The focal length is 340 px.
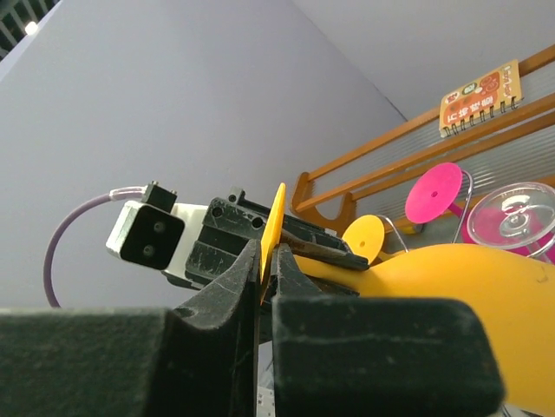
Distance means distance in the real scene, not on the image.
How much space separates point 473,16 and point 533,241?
1.696ft

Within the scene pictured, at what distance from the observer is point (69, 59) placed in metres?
0.673

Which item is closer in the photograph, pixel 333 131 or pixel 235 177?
pixel 235 177

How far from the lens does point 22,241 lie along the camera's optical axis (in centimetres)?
68.1

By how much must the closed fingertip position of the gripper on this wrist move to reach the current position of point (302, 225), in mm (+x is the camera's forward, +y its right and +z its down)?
(55, 14, -5)

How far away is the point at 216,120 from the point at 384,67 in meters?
0.439

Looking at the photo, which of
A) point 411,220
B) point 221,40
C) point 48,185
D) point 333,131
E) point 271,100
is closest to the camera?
point 411,220

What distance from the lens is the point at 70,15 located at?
0.664 m

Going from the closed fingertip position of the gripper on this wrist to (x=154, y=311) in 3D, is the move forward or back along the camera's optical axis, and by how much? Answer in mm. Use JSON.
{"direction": "back", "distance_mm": 116}

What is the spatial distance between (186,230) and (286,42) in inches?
28.31

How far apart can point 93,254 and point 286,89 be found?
58.9 centimetres

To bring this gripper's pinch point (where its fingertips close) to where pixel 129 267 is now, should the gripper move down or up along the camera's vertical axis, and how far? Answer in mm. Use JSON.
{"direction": "down", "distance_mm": 123}

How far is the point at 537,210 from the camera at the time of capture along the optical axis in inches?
10.38

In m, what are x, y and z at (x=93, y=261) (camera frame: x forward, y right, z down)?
(0.746, -0.421, 0.121)

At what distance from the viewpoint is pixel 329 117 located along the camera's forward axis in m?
0.900

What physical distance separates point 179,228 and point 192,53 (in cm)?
63.1

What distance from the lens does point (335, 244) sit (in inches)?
7.51

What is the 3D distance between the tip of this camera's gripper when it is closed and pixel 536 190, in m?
0.242

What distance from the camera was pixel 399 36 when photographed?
731 millimetres

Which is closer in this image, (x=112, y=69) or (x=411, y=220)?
(x=411, y=220)

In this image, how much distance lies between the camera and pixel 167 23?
0.727 m

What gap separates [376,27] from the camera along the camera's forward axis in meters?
0.743

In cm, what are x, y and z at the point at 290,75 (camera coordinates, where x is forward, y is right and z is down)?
(84.5, 1.7, -32.5)

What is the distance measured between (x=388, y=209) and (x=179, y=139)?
0.490m

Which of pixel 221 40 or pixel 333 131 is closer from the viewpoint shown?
pixel 221 40

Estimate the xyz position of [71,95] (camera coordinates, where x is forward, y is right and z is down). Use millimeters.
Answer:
(682, -429, -222)

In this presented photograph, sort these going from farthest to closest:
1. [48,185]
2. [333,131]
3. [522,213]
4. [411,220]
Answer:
[333,131] > [48,185] > [411,220] > [522,213]
